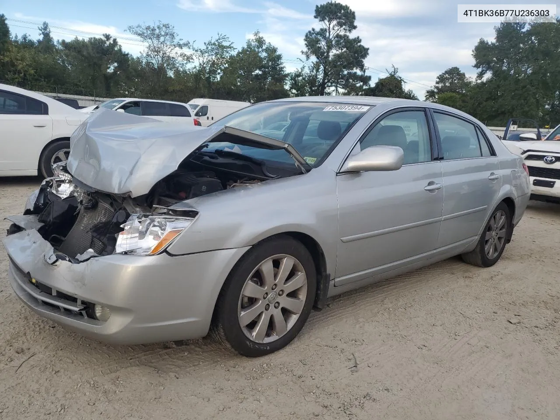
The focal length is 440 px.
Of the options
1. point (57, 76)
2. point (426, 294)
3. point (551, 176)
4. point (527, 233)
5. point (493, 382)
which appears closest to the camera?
point (493, 382)

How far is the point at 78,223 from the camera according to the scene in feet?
9.25

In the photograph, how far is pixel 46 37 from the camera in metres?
48.8

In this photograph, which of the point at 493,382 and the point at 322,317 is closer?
the point at 493,382

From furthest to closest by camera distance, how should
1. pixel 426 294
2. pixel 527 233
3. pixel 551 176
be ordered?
pixel 551 176, pixel 527 233, pixel 426 294

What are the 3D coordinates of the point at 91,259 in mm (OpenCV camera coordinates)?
(-949, 247, 2191)

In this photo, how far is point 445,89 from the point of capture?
66125 millimetres

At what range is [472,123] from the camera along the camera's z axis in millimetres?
4348

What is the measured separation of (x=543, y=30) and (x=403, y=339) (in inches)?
1720

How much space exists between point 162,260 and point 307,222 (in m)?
0.91

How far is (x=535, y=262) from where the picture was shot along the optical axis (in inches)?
192

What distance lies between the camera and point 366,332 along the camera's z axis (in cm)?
306

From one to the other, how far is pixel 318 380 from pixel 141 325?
3.38 ft

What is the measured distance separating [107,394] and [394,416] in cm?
147

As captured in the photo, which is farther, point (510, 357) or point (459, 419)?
point (510, 357)

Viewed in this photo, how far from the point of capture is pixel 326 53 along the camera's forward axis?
5144 cm

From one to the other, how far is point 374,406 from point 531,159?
7045mm

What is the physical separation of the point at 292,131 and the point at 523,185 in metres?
2.93

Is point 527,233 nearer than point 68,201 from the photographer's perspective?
No

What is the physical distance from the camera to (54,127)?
6.88 m

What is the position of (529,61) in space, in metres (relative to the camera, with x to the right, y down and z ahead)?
(21.77, -12.98, 38.09)

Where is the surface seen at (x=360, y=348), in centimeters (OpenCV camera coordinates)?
(52, 91, 285)

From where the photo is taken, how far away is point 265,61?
43.8 metres
